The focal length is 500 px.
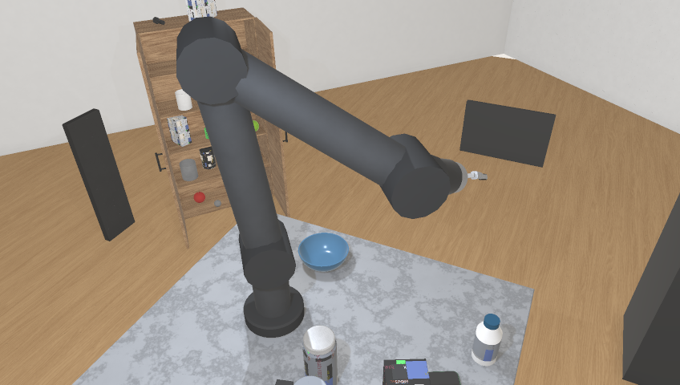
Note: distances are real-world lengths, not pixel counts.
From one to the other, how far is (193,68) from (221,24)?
10.6 cm

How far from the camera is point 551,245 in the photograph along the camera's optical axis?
8.968 ft

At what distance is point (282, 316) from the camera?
1.088 meters

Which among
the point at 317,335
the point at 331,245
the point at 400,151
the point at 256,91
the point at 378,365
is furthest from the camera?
the point at 331,245

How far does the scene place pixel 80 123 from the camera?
2.460 m

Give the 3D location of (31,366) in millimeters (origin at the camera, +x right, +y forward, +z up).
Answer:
(-1329, 2144, -752)

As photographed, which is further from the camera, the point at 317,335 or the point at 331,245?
the point at 331,245

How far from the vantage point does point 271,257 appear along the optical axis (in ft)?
3.169

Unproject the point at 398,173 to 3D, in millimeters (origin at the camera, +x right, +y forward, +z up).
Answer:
(94, 791, 30)

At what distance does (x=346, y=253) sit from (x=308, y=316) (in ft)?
0.657

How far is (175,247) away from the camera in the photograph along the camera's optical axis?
276.9 centimetres

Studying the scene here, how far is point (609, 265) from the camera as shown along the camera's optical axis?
2592mm

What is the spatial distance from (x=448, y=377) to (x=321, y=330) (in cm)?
27.8

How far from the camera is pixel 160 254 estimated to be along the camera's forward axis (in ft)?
8.930

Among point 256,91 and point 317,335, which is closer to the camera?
point 256,91

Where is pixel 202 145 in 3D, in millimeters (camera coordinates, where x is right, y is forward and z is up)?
(-773, 2797, 264)

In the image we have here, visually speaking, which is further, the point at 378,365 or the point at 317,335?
the point at 378,365

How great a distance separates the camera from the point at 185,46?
2.327 feet

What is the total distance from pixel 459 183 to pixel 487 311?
36.9 cm

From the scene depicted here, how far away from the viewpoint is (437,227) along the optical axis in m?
2.875

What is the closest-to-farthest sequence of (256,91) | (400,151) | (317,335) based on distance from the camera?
1. (256,91)
2. (400,151)
3. (317,335)

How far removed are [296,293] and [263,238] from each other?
0.240 metres

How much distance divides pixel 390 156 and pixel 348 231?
207.3 cm
